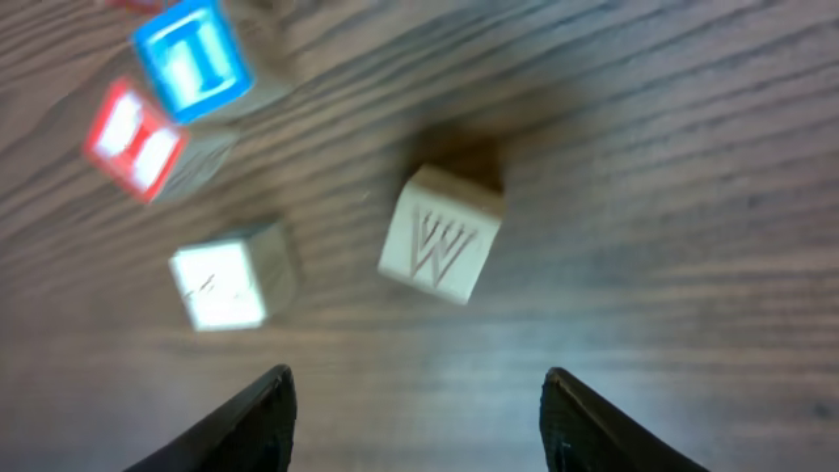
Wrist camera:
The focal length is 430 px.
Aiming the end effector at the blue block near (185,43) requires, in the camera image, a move up.
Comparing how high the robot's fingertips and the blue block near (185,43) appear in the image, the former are lower.
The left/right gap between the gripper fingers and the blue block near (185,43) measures 68 millimeters left.
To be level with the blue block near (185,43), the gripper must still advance 63 millimeters.
